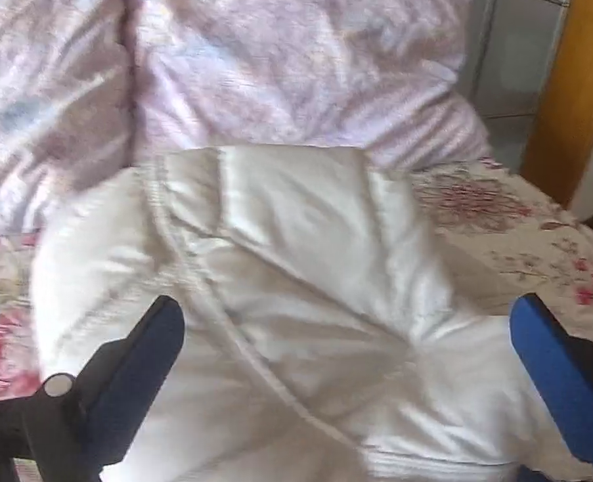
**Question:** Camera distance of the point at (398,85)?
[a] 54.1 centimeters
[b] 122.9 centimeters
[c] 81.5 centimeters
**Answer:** a

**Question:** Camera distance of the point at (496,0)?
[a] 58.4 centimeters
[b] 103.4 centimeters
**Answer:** b

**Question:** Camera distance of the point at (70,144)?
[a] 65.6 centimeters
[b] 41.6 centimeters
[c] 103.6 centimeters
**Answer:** b

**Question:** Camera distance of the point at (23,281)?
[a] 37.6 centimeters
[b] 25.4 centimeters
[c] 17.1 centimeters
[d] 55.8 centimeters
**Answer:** a

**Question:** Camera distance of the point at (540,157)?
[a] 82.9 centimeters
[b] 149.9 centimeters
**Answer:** b

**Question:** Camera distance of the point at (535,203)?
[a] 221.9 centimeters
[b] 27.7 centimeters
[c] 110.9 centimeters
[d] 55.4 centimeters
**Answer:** d

